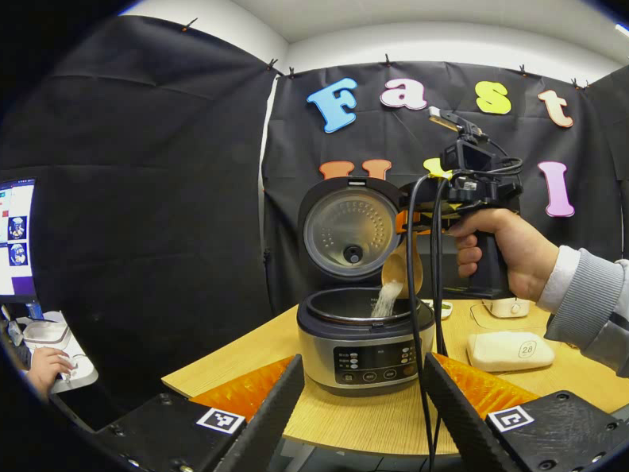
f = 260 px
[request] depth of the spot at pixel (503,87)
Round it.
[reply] Approximately 30 inches.
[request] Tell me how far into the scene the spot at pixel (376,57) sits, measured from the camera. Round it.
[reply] Approximately 40 inches.
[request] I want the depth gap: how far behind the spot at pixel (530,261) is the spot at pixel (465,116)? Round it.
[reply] Approximately 27 inches.
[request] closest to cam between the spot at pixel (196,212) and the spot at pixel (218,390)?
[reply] The spot at pixel (218,390).
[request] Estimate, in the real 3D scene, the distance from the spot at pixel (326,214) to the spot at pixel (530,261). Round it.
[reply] Approximately 14 inches.
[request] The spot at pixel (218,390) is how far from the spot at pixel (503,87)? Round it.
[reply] Approximately 58 inches.
